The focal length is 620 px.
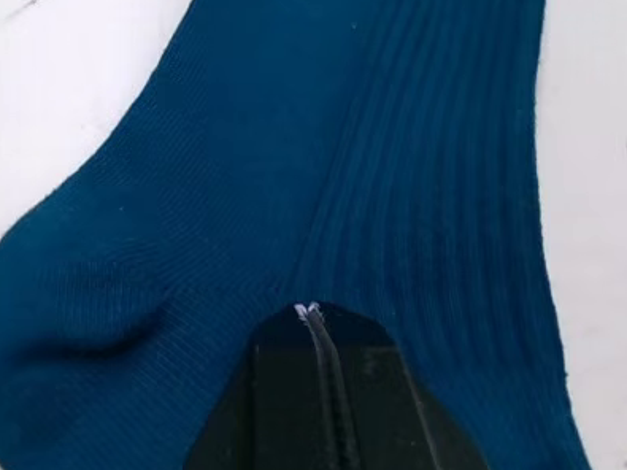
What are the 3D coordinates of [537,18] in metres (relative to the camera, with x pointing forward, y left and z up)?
(0.144, -0.049, 0.048)

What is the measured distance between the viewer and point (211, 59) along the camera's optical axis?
12.3 cm

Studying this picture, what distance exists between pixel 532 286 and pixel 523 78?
0.162 feet

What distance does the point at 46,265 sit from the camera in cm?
9.2

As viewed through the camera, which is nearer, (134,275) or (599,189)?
(134,275)

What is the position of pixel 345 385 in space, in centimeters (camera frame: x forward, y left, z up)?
(7.0, -0.3, -1.7)

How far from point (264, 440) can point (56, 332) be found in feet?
0.136

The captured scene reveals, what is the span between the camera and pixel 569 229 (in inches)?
4.47

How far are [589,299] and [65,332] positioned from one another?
0.084m

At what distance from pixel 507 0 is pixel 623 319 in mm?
79

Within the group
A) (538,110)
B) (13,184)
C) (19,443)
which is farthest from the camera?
(538,110)

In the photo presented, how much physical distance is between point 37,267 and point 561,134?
100mm

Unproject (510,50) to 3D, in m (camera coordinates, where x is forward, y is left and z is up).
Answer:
(0.138, -0.042, 0.039)

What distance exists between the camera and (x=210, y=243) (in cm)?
10.1

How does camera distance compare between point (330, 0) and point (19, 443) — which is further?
point (330, 0)

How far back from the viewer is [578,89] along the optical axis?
0.132 m

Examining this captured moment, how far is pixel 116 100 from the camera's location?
0.385 ft

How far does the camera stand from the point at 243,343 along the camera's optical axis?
0.094 meters

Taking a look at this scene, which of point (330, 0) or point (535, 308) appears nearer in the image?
point (535, 308)

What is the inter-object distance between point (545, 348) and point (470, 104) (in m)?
0.052

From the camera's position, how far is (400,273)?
10.5 cm

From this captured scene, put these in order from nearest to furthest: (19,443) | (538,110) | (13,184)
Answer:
(19,443) < (13,184) < (538,110)

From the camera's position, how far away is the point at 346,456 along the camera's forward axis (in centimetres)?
6.1
